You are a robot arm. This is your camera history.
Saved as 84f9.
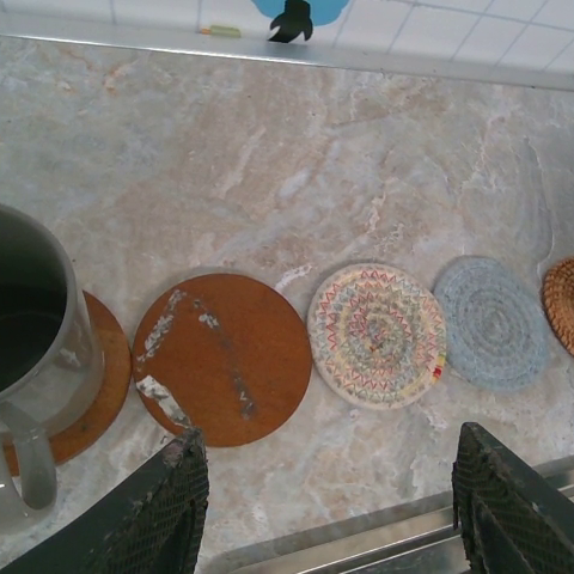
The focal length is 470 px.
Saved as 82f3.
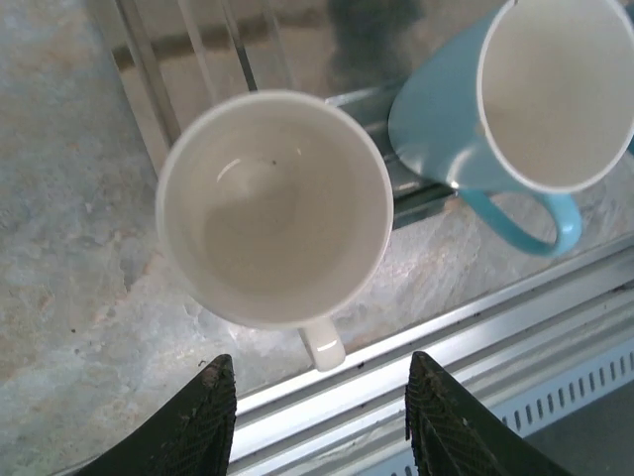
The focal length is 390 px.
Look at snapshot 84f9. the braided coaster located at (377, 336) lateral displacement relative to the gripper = Right by 3.4 centimetres
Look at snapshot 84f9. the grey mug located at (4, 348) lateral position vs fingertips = Left by 17.5 centimetres
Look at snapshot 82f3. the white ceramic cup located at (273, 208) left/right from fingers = Left by 2.8 centimetres
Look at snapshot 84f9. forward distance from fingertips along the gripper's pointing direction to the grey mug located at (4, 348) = 13.6 centimetres
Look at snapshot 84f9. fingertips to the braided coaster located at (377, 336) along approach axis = 20.9 centimetres
